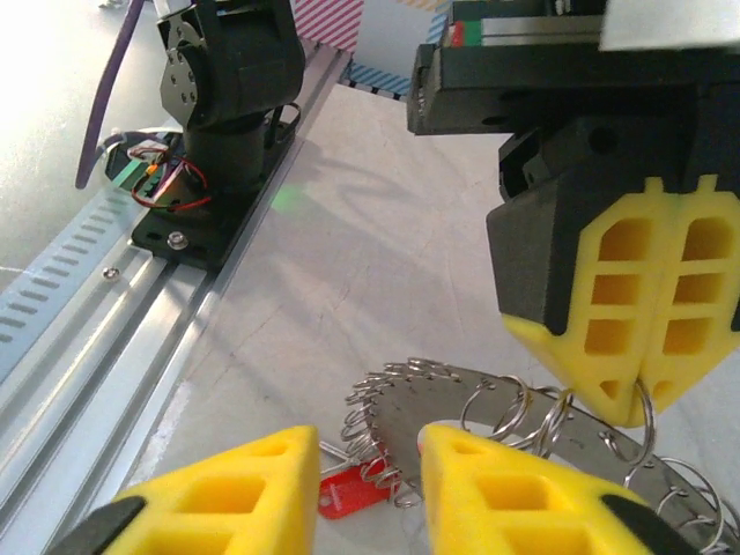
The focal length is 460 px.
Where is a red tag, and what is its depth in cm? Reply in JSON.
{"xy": [345, 494], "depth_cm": 24.4}
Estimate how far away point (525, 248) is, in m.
0.112
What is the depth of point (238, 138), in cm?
33.3
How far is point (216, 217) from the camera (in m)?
0.352
